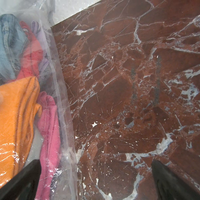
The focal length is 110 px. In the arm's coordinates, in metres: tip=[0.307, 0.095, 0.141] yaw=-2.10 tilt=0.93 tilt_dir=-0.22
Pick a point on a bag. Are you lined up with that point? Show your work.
Bag: at (64, 107)
Where the gripper would land, going straight down: (122, 158)
Error right in the picture ~ -0.136 m
Error up in the picture ~ 0.110 m
Picture right, in the arm's axes = (cos(yaw), sin(yaw)) = (cos(-2.10), sin(-2.10)) = (-0.505, -0.863)
Picture up, in the arm's axes = (-sin(yaw), cos(yaw)) = (0.863, -0.505)
Move = error right * picture right + error up * picture up = -0.136 * (-0.505, -0.863) + 0.110 * (0.863, -0.505) = (0.164, 0.062) m
Goal = tip + move = (0.307, 0.095) + (0.164, 0.062) = (0.471, 0.157) m
Distance to move = sqrt(0.164**2 + 0.062**2) = 0.175 m
Lined up (within 0.02 m)? 0.175 >= 0.02, so no
